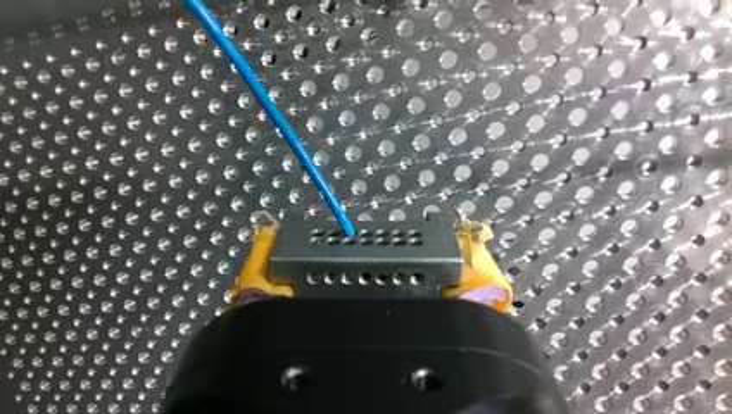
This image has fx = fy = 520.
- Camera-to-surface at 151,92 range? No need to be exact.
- around 331 mm
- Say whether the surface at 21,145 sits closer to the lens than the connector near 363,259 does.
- no
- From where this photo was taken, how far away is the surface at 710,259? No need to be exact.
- around 260 mm
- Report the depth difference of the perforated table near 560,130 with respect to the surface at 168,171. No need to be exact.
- around -72 mm
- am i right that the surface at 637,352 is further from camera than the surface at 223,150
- no
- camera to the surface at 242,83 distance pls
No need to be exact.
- around 314 mm
